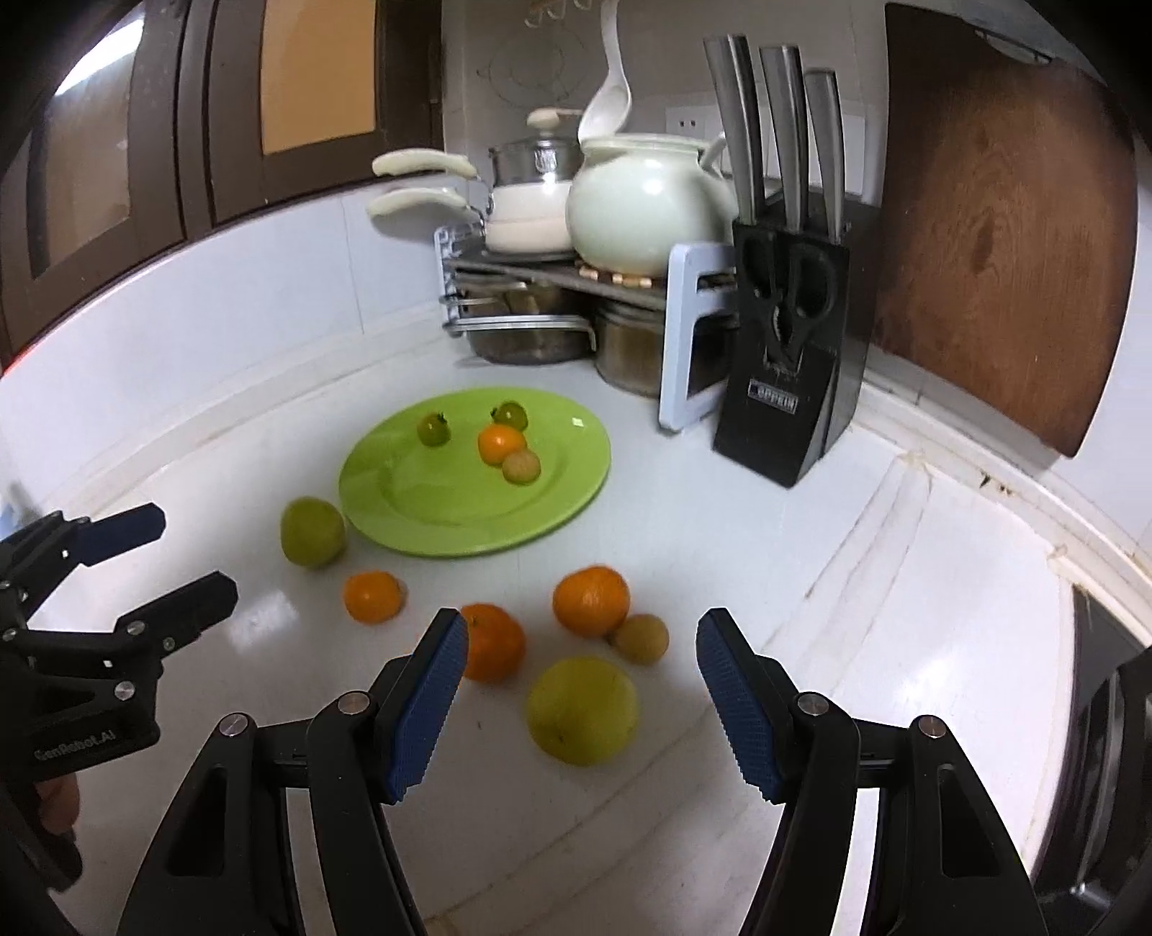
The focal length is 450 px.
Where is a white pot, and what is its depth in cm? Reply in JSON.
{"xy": [646, 193], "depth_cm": 28.7}
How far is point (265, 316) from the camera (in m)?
0.423
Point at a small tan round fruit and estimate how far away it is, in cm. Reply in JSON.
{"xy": [641, 638], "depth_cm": 21.3}
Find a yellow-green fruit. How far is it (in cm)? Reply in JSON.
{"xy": [582, 710], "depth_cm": 16.2}
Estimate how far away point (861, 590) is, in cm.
25.3
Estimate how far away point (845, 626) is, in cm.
23.3
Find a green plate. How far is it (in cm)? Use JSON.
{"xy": [417, 498], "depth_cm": 32.5}
